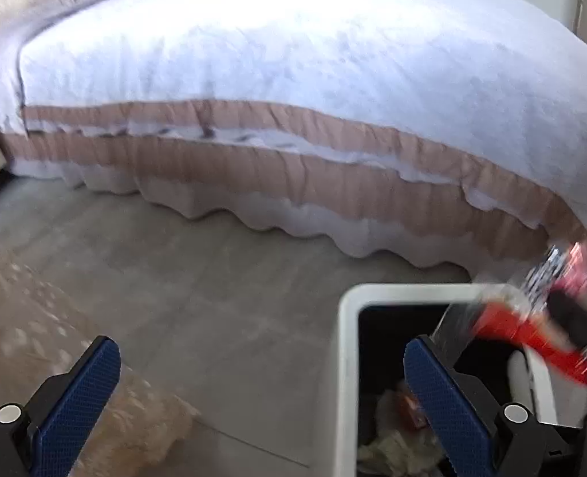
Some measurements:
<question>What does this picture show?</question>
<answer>A gripper with two blue-padded fingers is near an open white bin on a grey floor, with a covered bed behind it.</answer>
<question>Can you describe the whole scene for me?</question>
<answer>A bed with a pale cover and brown and white ruffled trim stretches across the top of the view, above a grey tiled floor. At the lower right is an open white bin with a dark interior and some crumpled things inside, and a blurry red and silver item is above it. Two blue gripper fingers reach in from the bottom, and a shiny beige patterned material lies at the lower left.</answer>
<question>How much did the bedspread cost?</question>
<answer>The photo can't tell.</answer>
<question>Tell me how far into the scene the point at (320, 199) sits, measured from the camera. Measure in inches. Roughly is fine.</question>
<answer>24in.</answer>
